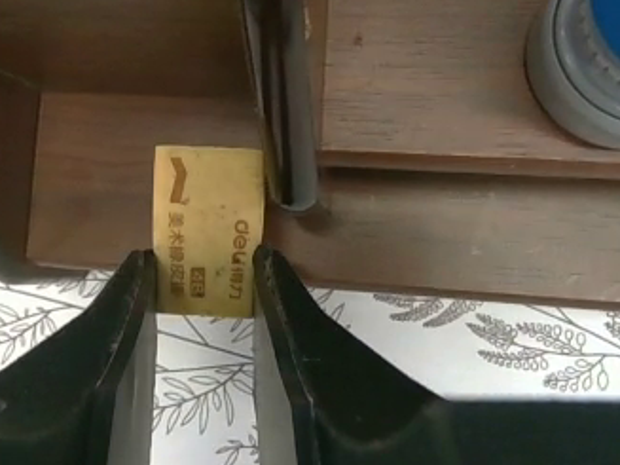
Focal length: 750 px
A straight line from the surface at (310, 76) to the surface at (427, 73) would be 2.9 centimetres long.
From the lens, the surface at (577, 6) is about 11.1 centimetres away.
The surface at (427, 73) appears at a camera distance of 13.5 centimetres.
